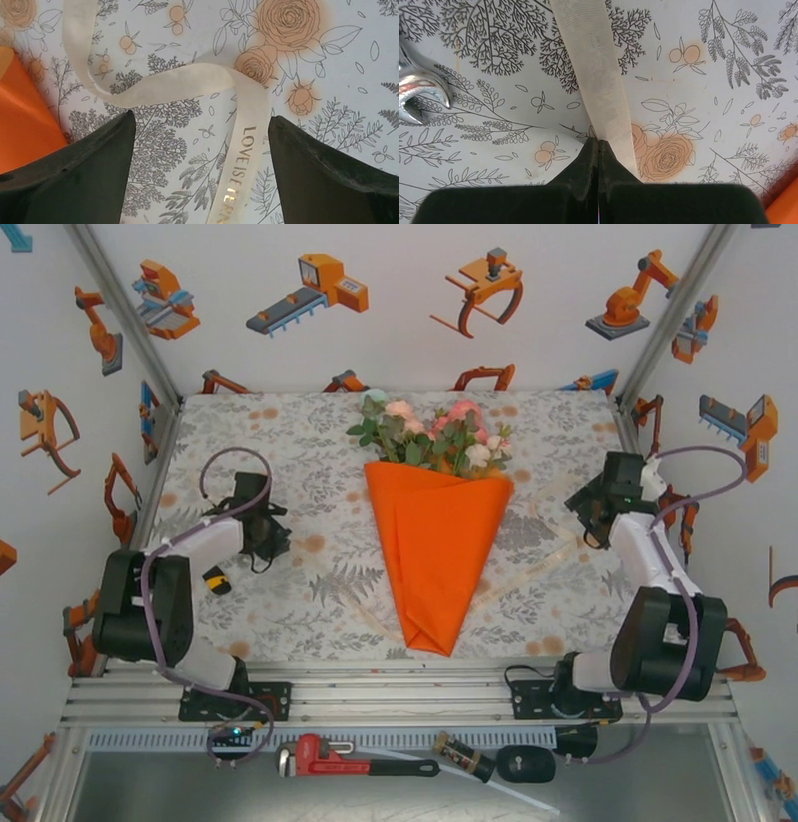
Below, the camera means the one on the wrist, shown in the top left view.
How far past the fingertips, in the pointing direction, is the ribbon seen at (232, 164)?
~3.0 cm
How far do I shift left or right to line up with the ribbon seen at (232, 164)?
right: 2.3 cm
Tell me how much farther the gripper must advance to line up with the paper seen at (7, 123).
~5.3 cm
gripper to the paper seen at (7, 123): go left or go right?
left
